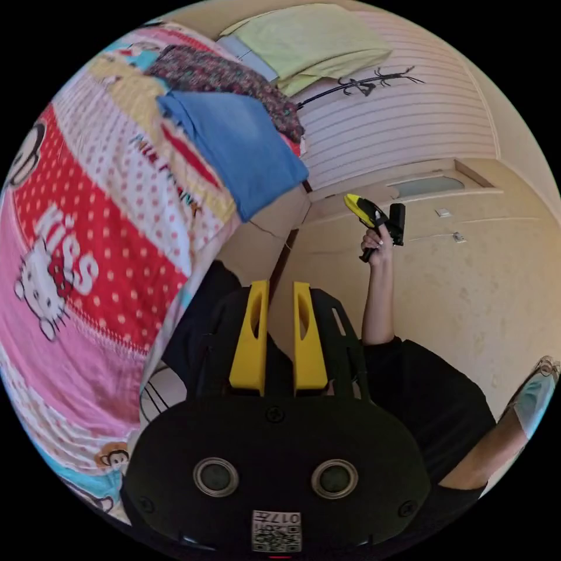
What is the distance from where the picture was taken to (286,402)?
5.0 cm

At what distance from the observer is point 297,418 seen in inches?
1.77

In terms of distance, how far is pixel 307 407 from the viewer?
0.05 metres

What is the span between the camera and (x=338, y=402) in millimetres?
49

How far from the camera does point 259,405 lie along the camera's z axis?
0.05 metres
